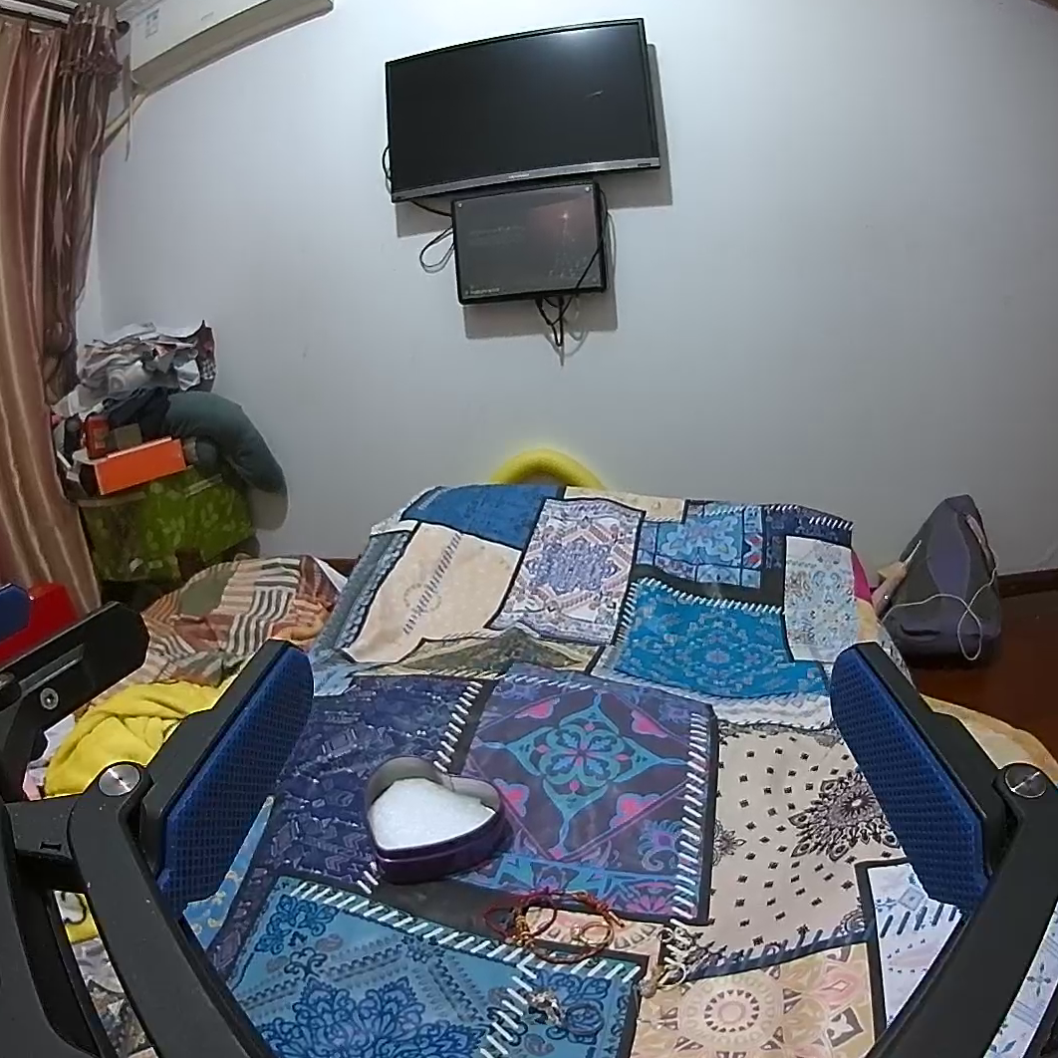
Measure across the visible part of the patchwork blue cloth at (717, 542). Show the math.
Real size ≈ 18.9 cm
Edge pixels: (641, 533), (762, 548)
Size in pixels = √((762 − 641)² + (548 − 533)²) = 122 px
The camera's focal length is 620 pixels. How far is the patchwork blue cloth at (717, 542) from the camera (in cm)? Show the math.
Distance = focal length × real size ÷ size in pixels = 620 × 18.9 ÷ 122 = 96.0 cm
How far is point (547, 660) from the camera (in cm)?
62.8
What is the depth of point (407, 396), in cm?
175.7
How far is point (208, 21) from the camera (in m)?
1.373
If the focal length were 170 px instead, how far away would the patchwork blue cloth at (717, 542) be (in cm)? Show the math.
Distance = focal length × real size ÷ size in pixels = 170 × 18.9 ÷ 122 = 26.3 cm
